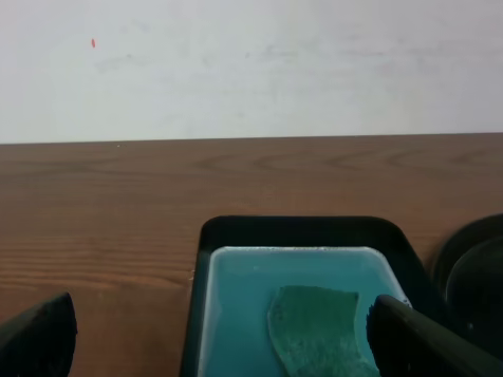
Prompt: The teal tray at pixel <236, 316> within 29 cm of the fingers' ends? Answer yes or no.
Response: Yes

